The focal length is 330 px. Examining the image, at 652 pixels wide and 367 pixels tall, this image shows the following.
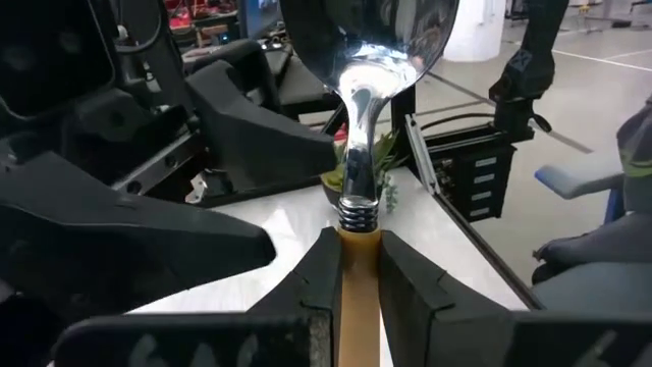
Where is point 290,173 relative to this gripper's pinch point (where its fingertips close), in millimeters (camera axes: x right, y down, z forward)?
(-26, -24, 25)

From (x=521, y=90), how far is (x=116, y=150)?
0.707 m

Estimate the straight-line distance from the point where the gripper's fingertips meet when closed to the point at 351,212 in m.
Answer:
0.018

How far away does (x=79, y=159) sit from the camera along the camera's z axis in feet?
0.432

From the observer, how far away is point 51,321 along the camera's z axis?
111 millimetres

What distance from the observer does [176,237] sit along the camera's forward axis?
91 millimetres

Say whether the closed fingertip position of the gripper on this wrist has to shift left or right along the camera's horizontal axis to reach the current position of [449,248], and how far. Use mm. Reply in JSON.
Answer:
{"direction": "right", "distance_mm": 170}

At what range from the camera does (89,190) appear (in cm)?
10.2

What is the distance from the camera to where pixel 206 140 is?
6.21 inches

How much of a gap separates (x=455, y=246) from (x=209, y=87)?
1.453ft

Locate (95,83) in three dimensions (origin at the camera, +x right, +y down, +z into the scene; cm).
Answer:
(-10.0, -4.4, 14.0)

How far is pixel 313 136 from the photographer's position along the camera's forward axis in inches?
4.88

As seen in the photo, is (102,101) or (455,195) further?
(455,195)

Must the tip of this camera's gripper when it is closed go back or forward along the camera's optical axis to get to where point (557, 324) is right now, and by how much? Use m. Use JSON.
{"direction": "back", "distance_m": 0.074}

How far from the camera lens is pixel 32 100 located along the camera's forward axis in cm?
12.4

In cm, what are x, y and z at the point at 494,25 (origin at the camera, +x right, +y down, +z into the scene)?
(204.2, -198.0, 403.8)

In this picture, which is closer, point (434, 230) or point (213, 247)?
point (213, 247)

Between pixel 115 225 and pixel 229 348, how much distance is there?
2.99 inches

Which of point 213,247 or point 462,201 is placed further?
point 462,201

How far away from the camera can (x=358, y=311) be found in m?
0.103

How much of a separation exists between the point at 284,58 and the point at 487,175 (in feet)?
2.251

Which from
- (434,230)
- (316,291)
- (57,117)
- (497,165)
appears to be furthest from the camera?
(497,165)

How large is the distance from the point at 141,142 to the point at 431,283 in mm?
140

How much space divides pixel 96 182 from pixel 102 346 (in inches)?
3.38

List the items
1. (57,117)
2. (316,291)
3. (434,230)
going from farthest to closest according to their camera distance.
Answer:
1. (434,230)
2. (57,117)
3. (316,291)

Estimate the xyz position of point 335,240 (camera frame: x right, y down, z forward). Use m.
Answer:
(0.002, 0.015, 0.096)

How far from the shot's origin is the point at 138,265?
0.329ft
